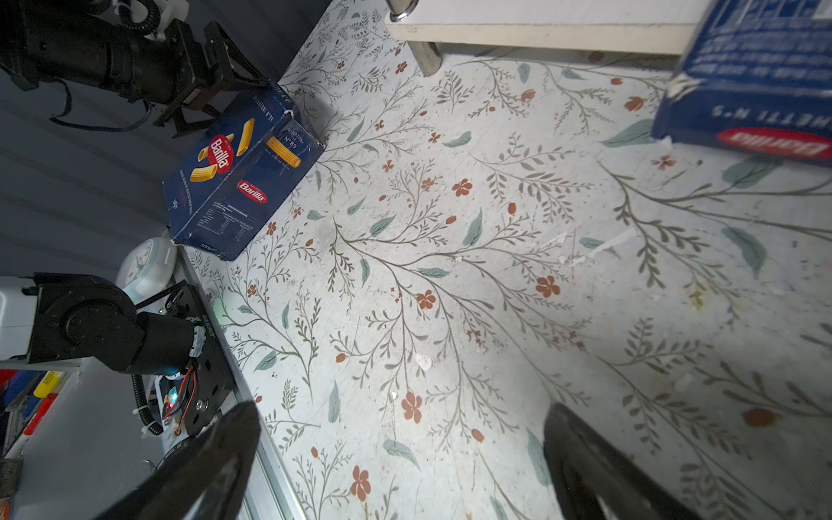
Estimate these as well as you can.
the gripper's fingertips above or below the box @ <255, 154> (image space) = below
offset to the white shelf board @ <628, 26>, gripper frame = right: 12.1cm; up: 12.1cm; forward: 13.1cm
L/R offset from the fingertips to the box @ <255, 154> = left: 17.0cm
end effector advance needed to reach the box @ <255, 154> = 27.9cm
